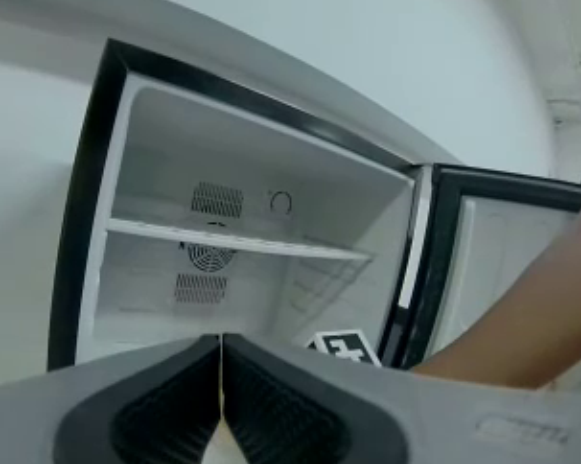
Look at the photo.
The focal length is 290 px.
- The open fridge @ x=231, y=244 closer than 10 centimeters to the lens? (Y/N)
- N
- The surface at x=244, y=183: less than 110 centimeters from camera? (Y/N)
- Y
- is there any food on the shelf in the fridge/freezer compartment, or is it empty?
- Empty, no food visible
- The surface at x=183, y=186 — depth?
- 40.8 centimeters
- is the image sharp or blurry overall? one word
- Blurry
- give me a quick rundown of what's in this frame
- The wrist camera is looking into an open, dark-framed fridge or freezer compartment with a white interior, one shelf and vents on the back wall. The gripper's two dark fingers are at the bottom, with a black and white patterned marker just to their right. A person's bare arm reaches in from the right, in front of the open door.
